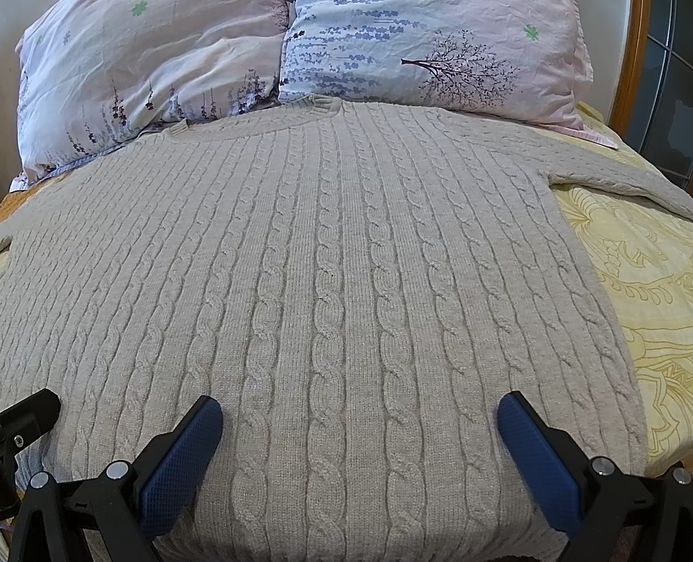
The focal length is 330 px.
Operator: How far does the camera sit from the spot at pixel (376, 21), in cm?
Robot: Estimated at 30.7 centimeters.
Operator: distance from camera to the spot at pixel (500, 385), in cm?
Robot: 11.5 centimeters, roughly.
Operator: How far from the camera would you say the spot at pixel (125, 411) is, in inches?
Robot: 4.2 inches or so.
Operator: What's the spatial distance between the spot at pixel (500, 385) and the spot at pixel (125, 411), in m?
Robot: It comes to 0.154 meters.
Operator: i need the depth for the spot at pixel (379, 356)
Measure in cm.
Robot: Estimated at 12.6 centimeters.
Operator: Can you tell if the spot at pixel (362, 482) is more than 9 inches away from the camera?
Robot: no
